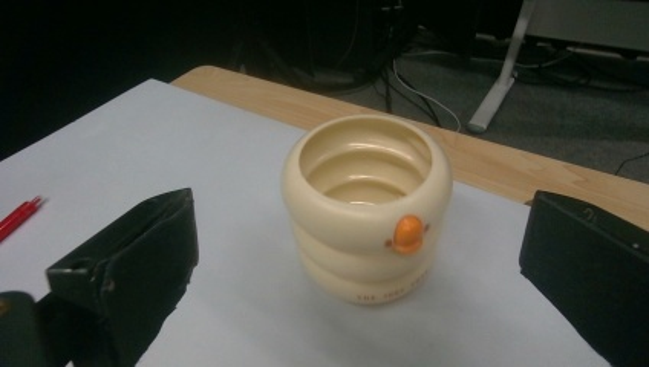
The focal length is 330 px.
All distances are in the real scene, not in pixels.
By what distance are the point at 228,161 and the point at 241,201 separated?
0.063m

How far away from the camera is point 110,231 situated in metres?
0.065

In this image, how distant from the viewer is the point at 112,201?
0.328 meters

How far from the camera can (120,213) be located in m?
0.316

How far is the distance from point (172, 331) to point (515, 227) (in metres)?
0.272

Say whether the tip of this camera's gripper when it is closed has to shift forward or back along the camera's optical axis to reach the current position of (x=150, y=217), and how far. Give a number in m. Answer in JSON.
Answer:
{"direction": "back", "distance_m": 0.042}

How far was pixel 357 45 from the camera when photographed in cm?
146.8

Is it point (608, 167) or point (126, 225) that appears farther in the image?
point (608, 167)

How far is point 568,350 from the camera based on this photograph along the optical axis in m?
0.203

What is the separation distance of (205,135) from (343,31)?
1.172 m

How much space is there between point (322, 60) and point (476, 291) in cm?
145.5

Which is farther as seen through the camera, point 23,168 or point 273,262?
point 23,168

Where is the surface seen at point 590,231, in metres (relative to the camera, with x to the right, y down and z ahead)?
(0.056, 0.010, 0.069)

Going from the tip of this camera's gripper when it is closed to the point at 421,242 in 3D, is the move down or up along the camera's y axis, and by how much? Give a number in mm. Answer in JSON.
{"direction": "down", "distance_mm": 23}

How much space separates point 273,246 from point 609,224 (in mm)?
233

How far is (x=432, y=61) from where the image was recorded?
5.917ft

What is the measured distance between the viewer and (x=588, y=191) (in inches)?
12.25

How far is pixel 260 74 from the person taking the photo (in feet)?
5.139

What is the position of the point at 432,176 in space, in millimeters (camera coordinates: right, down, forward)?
(59, -4, 180)

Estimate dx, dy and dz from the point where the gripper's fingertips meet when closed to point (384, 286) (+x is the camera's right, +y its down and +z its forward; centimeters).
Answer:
(3.0, 5.6, 9.6)

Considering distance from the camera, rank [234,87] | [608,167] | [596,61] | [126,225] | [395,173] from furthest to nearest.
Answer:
[596,61] → [608,167] → [234,87] → [395,173] → [126,225]

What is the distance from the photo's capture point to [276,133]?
1.253 feet

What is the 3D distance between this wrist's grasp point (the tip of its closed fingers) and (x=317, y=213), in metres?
0.067

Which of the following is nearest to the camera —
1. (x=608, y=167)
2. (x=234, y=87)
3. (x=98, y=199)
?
(x=98, y=199)

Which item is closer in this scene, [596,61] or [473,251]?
[473,251]

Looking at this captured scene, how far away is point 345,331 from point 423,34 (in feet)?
6.641

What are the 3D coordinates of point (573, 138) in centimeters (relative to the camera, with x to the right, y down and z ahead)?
(95.5, -17.6, 125.8)
